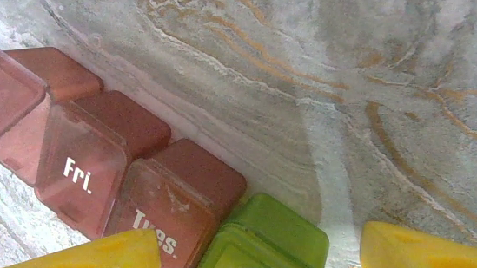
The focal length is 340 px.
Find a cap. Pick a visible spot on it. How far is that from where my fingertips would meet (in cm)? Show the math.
Where the fingertips would meet: pixel (259, 241), depth ≈ 9.3 cm
Cap: pixel (178, 192), depth ≈ 8.6 cm
Forward = object depth − fingertip depth = 8.6 − 9.3 = -0.7 cm
Right of the fingertips ≈ -2.1 cm
Down from the fingertips ≈ -1.5 cm
Straight-line distance = √(forward² + right² + down²) = √((-0.7)² + (-2.1)² + (-1.5)²) = 2.7 cm
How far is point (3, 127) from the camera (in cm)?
10.4
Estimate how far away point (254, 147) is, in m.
0.099
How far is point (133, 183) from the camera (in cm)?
9.0
